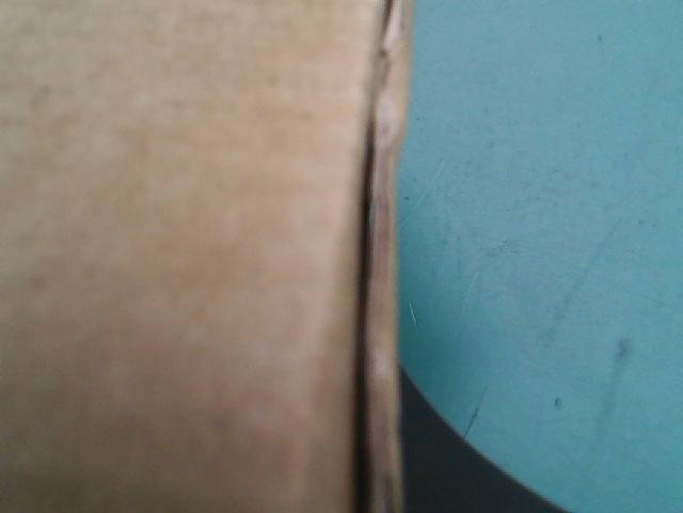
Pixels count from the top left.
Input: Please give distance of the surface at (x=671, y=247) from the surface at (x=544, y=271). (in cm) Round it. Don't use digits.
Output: Six centimetres.
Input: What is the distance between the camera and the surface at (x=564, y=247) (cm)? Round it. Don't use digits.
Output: Twenty-five centimetres.
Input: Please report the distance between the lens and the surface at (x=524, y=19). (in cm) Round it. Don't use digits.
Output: Twenty-six centimetres.
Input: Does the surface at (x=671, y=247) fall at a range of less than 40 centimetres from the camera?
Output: Yes.
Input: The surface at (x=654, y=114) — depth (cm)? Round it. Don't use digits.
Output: Twenty-five centimetres.
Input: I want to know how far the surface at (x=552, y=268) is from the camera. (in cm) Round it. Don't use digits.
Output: Twenty-five centimetres.
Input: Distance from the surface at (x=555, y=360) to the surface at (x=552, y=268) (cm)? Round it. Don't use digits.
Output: Four centimetres.
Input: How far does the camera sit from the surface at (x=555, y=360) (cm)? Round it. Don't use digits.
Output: Twenty-four centimetres.
